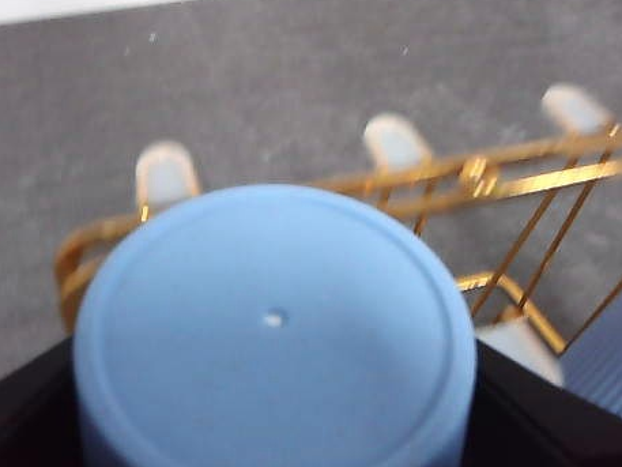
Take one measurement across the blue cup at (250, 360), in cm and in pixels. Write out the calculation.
Real size ~ 5.6 cm
Opposite edges: (75, 360), (474, 360)
Size in the image = 474 - 75 = 399 px
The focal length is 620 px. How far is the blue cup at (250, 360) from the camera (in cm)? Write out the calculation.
Distance = focal length * real size / size in the image = 620 * 5.6 / 399 = 8.7 cm
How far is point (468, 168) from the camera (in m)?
0.17
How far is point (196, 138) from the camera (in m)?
0.44
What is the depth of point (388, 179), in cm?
17.3
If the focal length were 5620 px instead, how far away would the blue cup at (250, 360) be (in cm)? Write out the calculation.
Distance = focal length * real size / size in the image = 5620 * 5.6 / 399 = 78.9 cm
